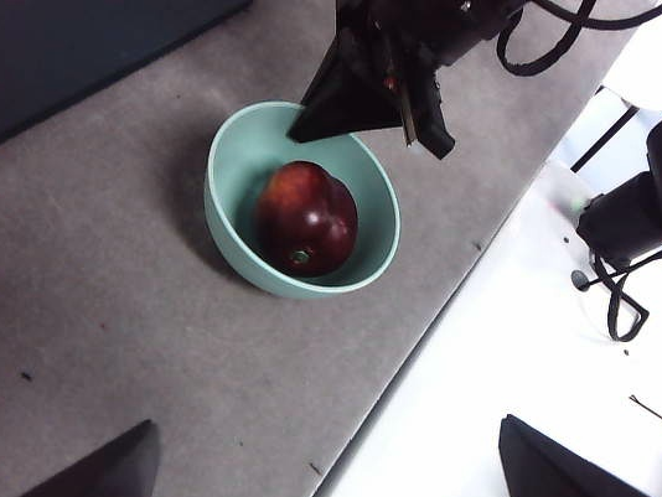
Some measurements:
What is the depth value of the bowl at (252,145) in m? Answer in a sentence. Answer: The depth is 0.340 m.
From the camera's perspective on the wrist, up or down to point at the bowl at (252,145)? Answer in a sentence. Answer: Go up to aim at the bowl at (252,145).
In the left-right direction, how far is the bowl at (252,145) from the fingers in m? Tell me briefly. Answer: 0.049 m left, more or less.
